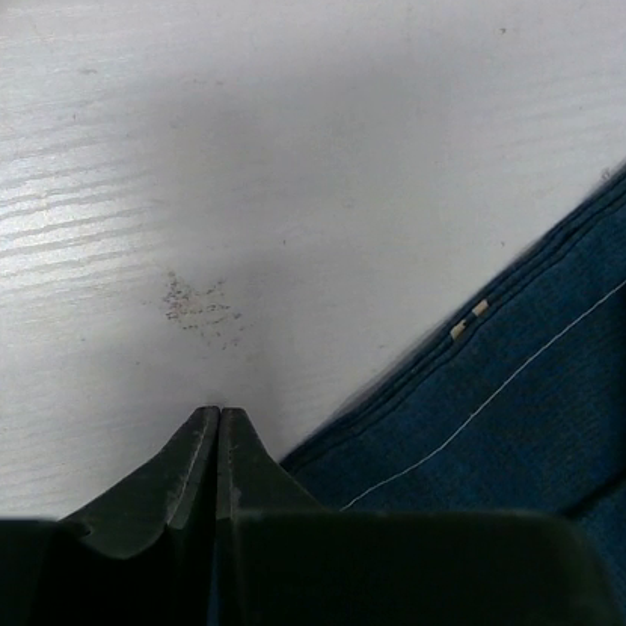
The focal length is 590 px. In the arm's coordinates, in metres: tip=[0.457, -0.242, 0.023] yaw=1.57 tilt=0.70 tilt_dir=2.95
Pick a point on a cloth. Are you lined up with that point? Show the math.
Cloth: pixel (572, 395)
Spot straight below the gripper: (221, 419)
Error right in the picture ≈ 0.091 m
Error up in the picture ≈ 0.005 m
Picture right, in the arm's axes = (cos(yaw), sin(yaw)) = (cos(1.57), sin(1.57)) = (0.001, 1.000)
Picture up, in the arm's axes = (-sin(yaw), cos(yaw)) = (-1.000, 0.001)
Move = error right × picture right + error up × picture up = 0.091 × (0.001, 1.000) + 0.005 × (-1.000, 0.001) = (-0.005, 0.091) m
Target = tip + move = (0.457, -0.242) + (-0.005, 0.091) = (0.452, -0.151) m
Distance to move = √((-0.005)² + 0.091²) = 0.091 m
Lined up (within 0.02 m)? 0.091 ≥ 0.02, so no
